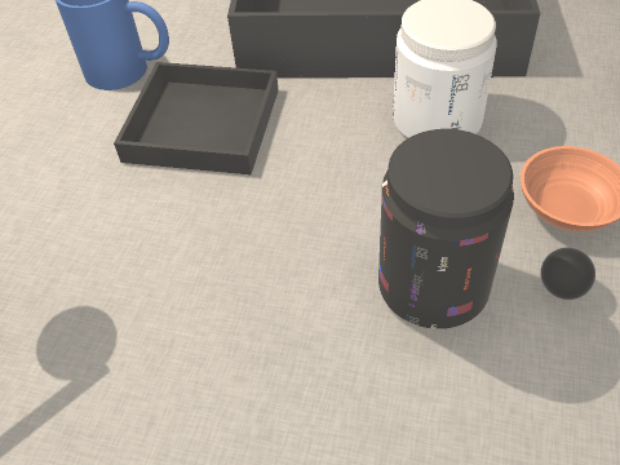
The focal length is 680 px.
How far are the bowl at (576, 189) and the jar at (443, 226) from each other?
9.0 in

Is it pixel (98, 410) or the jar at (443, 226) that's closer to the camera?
the jar at (443, 226)

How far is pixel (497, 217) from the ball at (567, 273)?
4.1 in

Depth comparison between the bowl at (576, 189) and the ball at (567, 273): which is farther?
the bowl

